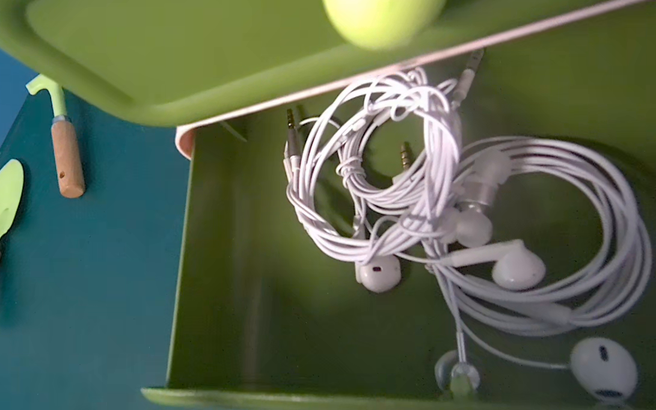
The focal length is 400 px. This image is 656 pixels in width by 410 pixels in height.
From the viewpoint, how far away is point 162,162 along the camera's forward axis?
0.360 m

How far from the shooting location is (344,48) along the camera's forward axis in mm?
107

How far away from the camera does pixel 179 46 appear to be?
0.101 metres

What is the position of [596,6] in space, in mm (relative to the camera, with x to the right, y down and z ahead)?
(58, -40, 98)

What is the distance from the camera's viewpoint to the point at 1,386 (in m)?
0.345

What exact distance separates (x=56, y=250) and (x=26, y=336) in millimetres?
81

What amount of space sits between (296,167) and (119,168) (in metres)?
0.248

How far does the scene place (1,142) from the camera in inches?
19.52

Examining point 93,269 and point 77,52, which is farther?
point 93,269

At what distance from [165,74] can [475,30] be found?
0.264ft

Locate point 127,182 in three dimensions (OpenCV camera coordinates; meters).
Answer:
(-0.194, -0.020, 0.369)

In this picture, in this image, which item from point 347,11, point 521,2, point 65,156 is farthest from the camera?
point 65,156

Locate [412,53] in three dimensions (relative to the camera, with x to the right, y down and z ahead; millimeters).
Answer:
(21, -36, 108)

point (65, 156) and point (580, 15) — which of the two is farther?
point (65, 156)

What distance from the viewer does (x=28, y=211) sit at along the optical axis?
0.417 metres

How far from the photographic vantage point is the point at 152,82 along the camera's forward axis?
0.111 meters

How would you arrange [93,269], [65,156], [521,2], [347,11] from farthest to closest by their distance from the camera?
1. [65,156]
2. [93,269]
3. [521,2]
4. [347,11]

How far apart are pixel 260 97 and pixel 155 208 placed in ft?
0.871

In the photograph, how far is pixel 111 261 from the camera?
13.54 inches

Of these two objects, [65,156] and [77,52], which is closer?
[77,52]

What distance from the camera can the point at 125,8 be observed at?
0.089m

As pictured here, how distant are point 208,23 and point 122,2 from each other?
0.019 meters
